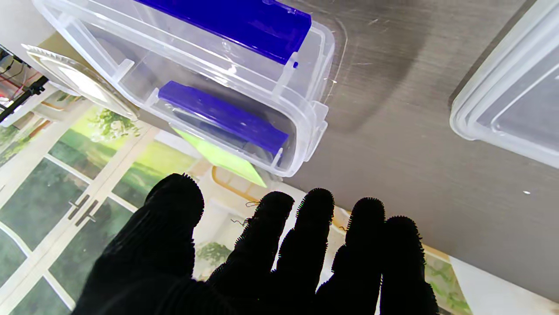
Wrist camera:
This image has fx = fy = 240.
From where this photo was taken, how far away is the spot at (518, 174)?
[A] 0.177 meters
[B] 0.303 meters
[A] 0.177 meters
Estimate how far the spot at (256, 49) lies from the spot at (437, 201) in the physical scene.
[A] 0.270 meters
[B] 0.127 meters
[C] 0.576 meters
[A] 0.270 meters
how far away is the spot at (478, 121) from the camera in this shot
[A] 0.081 meters
[B] 0.136 meters
[C] 0.029 meters
[D] 0.049 meters
[B] 0.136 meters
What depth would a depth sensor at the camera report for the spot at (120, 153)?
[A] 1.345 meters
[B] 2.752 meters
[C] 0.657 meters
[C] 0.657 meters
For this image, is the spot at (95, 200) less than 0.4 meters away from the camera?
[A] No
[B] Yes
[A] No
